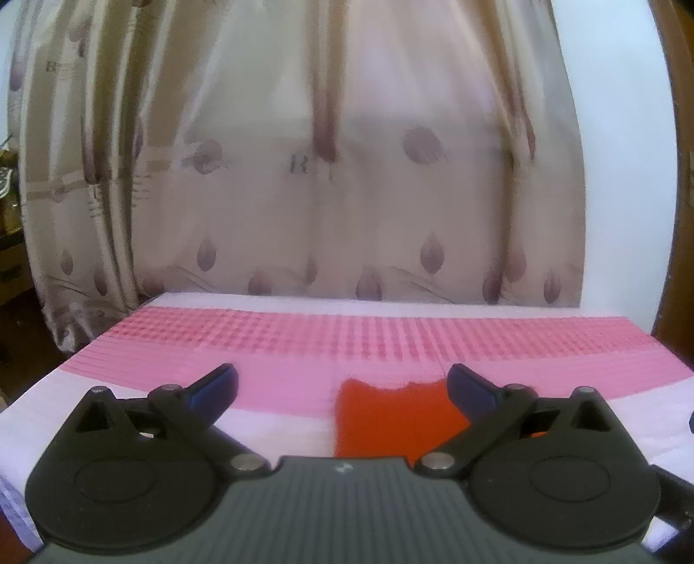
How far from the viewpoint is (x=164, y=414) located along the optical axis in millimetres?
74

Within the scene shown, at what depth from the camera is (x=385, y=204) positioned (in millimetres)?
646

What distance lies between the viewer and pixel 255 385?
39.5cm

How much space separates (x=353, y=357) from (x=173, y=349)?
0.952ft

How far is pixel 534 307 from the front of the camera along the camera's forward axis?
0.664m

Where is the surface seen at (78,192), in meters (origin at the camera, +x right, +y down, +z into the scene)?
(-0.688, -0.258, 0.593)

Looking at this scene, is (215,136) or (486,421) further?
(215,136)

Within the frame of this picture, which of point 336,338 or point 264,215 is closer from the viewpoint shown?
point 336,338

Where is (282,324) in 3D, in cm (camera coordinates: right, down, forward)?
(-11.6, 5.8, 58.3)

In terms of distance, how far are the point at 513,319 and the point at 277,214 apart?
53.6cm

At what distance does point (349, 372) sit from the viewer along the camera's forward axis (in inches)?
17.18

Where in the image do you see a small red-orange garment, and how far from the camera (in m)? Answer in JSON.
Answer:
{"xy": [390, 418], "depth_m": 0.336}

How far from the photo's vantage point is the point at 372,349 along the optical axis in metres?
0.504

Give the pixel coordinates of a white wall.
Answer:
(624,173)

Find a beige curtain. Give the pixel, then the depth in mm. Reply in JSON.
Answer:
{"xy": [329, 173], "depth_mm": 622}

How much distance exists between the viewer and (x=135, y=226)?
616 millimetres

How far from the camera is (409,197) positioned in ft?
2.100

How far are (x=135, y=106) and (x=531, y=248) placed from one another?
3.122 feet

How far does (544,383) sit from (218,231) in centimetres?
68.4

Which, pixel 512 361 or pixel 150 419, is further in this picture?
pixel 512 361
